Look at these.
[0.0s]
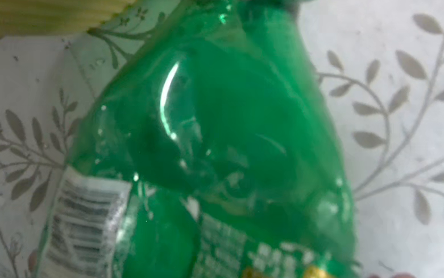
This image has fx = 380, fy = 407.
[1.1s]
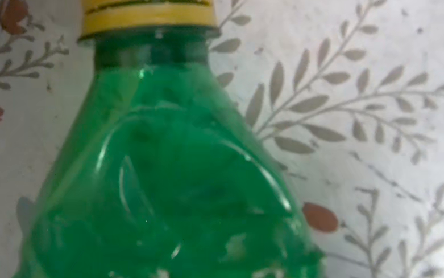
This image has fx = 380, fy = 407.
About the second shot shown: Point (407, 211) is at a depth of 100 mm.
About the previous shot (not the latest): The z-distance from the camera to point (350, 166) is 104 mm.
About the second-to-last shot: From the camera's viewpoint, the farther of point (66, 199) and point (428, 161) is point (428, 161).
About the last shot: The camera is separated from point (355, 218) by 102 mm.
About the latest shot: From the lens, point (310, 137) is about 100 mm away.
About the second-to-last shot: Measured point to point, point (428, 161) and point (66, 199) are 84 mm apart.
